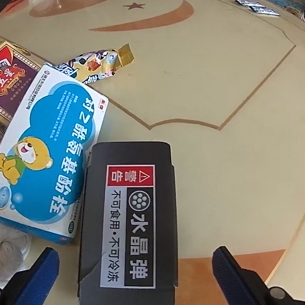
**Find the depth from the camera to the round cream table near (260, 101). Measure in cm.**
Looks like 19.5 cm.

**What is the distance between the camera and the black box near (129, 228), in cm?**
Somewhere near 10.6 cm.

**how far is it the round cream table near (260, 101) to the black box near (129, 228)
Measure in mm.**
About 176 mm, straight-line.

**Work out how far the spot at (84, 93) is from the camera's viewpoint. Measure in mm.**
It's 152 mm away.

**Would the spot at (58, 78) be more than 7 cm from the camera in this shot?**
yep

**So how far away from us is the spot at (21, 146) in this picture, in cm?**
10.8 cm or so.

